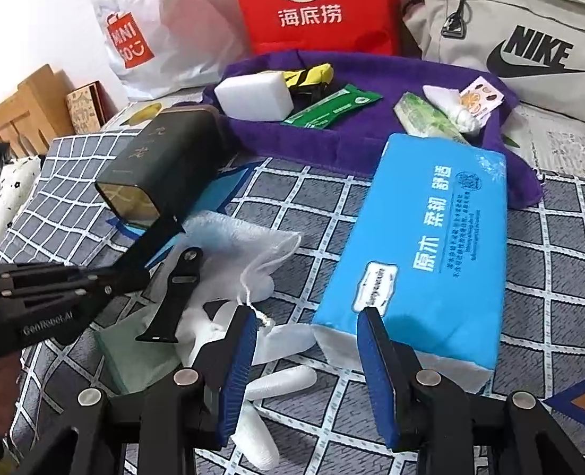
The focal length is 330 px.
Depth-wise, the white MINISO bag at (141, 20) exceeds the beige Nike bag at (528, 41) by 11 cm.
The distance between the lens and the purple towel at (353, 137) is 26 cm.
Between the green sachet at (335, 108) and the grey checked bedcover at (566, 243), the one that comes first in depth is the grey checked bedcover.
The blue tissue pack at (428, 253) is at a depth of 15 cm.
